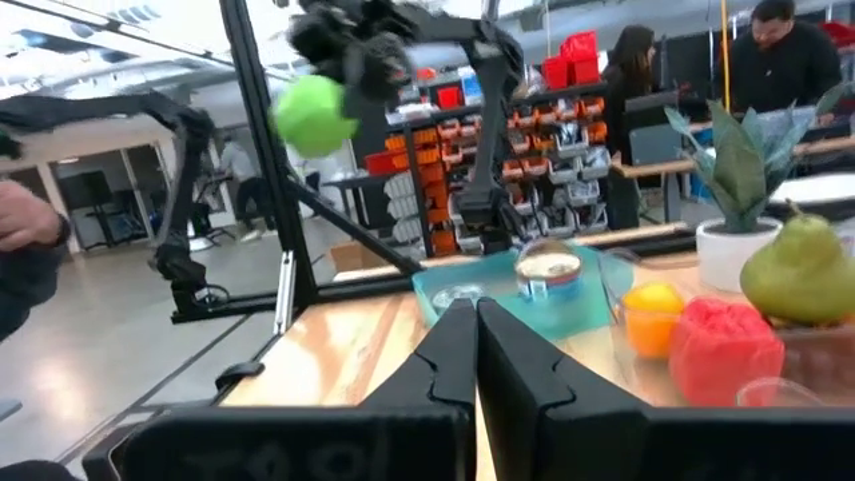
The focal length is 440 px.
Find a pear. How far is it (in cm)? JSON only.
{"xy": [796, 278], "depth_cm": 34.5}
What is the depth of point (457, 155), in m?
2.404
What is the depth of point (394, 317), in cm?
67.8
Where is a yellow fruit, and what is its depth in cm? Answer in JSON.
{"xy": [655, 305], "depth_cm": 40.7}
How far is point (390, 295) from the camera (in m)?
0.770
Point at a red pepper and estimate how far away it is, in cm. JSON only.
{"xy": [726, 342], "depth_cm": 31.4}
